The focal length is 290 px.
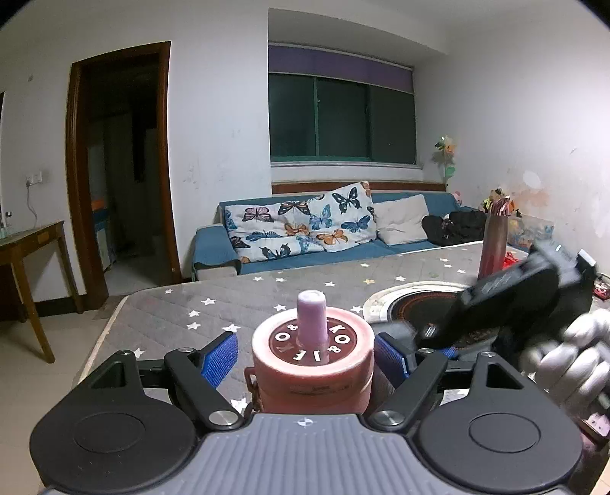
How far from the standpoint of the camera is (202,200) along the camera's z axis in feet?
6.299

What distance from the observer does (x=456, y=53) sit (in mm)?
2007

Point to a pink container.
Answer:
(310, 376)

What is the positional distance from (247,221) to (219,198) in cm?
33.9

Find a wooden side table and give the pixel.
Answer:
[31,244]

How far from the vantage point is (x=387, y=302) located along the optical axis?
0.496 meters

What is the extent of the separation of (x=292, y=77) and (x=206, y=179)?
153.4cm

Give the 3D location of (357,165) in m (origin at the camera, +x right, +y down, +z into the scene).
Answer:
(0.512, -1.066, 2.738)

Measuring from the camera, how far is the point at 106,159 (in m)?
3.062

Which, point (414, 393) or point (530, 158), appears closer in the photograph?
point (414, 393)

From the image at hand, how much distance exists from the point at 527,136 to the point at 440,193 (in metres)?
1.049

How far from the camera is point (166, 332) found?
409 mm

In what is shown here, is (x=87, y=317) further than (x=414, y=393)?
Yes

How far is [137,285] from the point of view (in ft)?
7.482

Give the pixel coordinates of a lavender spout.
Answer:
(311, 315)

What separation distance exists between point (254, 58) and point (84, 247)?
1926mm

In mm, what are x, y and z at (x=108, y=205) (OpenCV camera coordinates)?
(-2787, -898, 3202)

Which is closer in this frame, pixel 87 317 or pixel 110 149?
pixel 87 317

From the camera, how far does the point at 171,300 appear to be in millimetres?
520

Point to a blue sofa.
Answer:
[306, 263]

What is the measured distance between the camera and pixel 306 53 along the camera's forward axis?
7.647 ft

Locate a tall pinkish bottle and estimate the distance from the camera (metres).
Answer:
[493,244], 0.518 metres
